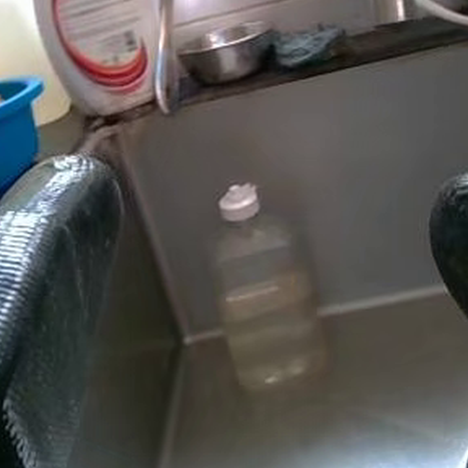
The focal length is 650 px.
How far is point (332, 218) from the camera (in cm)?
55.6
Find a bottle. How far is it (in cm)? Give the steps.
Location: (265, 298)
Endpoints: (219, 293), (308, 274)
Span in the image = sqrt((308 - 219)^2 + (293 - 274)^2) = 91 px
Actual span: about 7.3 cm
Distance from the camera = focal length * actual span / span in the image = 650 * 7.3 / 91 = 52.1 cm
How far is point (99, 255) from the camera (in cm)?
9.4
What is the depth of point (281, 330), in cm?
51.5
